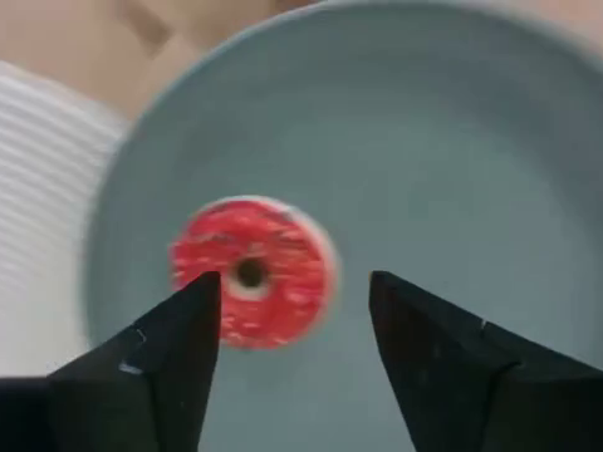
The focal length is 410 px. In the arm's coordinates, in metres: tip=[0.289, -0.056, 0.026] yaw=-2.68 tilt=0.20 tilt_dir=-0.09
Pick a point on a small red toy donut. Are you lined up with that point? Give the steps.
Small red toy donut: at (253, 270)
Spot straight below the gripper: (309, 271)
Gap right in the picture ≈ -0.017 m
Gap up in the picture ≈ -0.001 m
Picture right, in the arm's axes = (cos(yaw), sin(yaw)) = (cos(-2.68), sin(-2.68)) = (-0.895, -0.445)
Picture up, in the arm's axes = (-sin(yaw), cos(yaw)) = (0.445, -0.895)
Move = gap right × picture right + gap up × picture up = -0.017 × (-0.895, -0.445) + (-0.001) × (0.445, -0.895) = (0.015, 0.008) m
Goal = tip + move = (0.289, -0.056) + (0.015, 0.008) = (0.304, -0.048) m
Length of the move = √(0.015² + 0.008²) = 0.017 m
Lined up (within 0.02 m)? 0.017 < 0.02, so yes
